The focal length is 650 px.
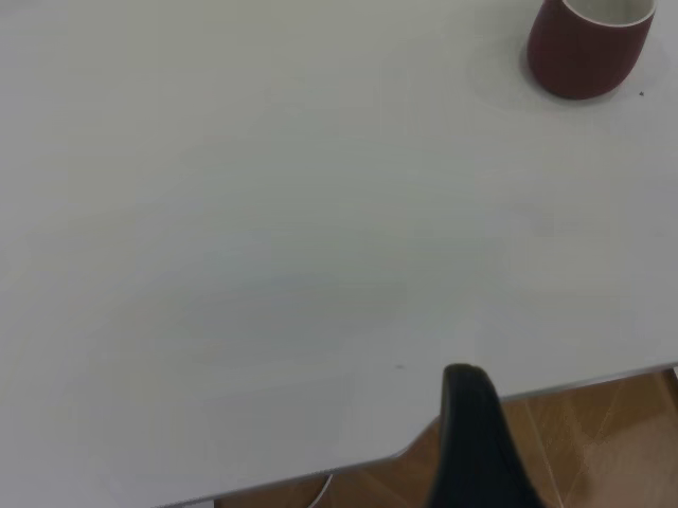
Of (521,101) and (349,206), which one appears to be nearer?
(349,206)

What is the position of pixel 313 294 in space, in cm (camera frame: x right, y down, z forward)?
(-2.6, 2.6, 51.2)

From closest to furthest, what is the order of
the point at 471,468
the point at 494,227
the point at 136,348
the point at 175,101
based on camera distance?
the point at 471,468 → the point at 136,348 → the point at 494,227 → the point at 175,101

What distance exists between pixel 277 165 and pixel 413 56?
174 millimetres

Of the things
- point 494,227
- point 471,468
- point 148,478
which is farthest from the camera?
point 494,227

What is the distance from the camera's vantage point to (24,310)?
0.505 m

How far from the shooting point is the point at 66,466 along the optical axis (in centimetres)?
45.6

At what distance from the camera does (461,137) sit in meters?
0.577

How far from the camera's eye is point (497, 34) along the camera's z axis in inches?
24.73

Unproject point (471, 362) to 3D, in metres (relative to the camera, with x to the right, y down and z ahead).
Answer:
(0.094, 0.076, 0.489)

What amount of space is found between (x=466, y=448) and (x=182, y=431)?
16.00 inches

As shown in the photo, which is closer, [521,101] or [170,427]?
[170,427]

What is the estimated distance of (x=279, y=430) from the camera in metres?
0.467

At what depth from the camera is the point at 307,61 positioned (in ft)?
2.011

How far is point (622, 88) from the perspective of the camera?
60.0cm

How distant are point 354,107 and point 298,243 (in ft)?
0.482

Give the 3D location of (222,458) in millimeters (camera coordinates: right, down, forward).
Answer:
(-87, 139, 458)

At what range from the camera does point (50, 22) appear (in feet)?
2.074

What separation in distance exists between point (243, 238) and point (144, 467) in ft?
0.618

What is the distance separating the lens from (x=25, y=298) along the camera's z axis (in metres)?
0.509

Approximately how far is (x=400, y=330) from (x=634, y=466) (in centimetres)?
102.0

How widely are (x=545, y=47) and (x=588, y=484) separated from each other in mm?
998

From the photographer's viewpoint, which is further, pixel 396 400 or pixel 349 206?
pixel 349 206
